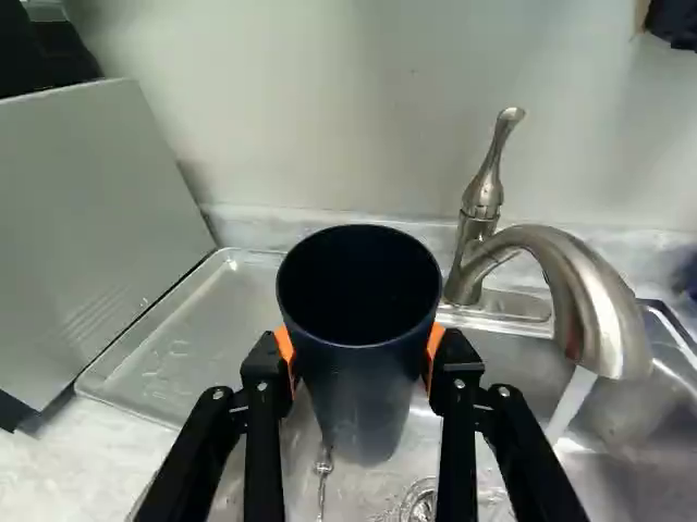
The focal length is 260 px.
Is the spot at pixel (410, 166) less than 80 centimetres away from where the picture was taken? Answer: yes
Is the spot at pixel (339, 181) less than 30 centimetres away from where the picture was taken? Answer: no
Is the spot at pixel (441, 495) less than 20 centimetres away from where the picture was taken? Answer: yes
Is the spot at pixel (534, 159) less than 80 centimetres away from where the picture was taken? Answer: yes
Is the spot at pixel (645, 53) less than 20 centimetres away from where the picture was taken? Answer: no
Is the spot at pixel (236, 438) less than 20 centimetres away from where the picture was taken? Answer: yes
